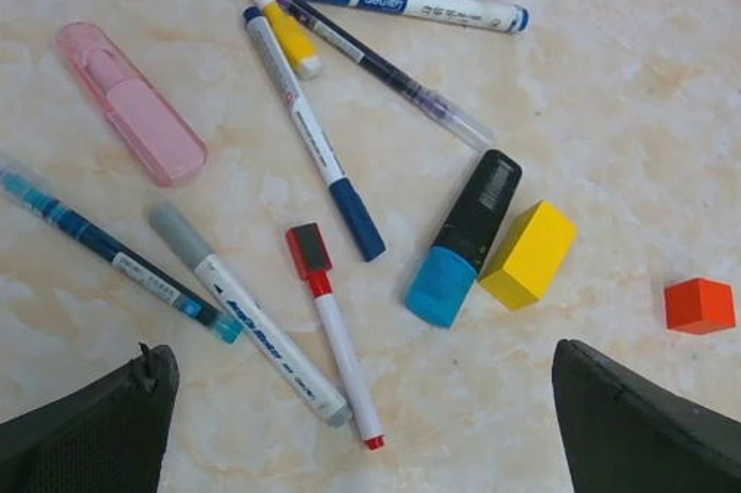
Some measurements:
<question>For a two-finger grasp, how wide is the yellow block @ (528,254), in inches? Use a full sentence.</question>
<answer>The real width of the yellow block @ (528,254) is roughly 1.2 inches.</answer>
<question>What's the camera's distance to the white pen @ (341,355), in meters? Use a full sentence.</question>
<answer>The camera sees the white pen @ (341,355) at a depth of 0.281 meters.</answer>
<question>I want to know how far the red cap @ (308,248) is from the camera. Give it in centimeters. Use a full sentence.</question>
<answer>The red cap @ (308,248) is at a depth of 28.5 centimeters.</answer>
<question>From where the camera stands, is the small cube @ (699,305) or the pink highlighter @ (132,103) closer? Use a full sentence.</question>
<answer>When the small cube @ (699,305) and the pink highlighter @ (132,103) are compared by distance to the camera, the closer is the pink highlighter.</answer>
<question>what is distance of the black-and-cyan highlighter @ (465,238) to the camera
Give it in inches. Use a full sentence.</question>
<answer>Measured from the camera, the black-and-cyan highlighter @ (465,238) is 12.3 inches away.</answer>
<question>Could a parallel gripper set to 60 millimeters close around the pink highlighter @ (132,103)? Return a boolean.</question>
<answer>true</answer>
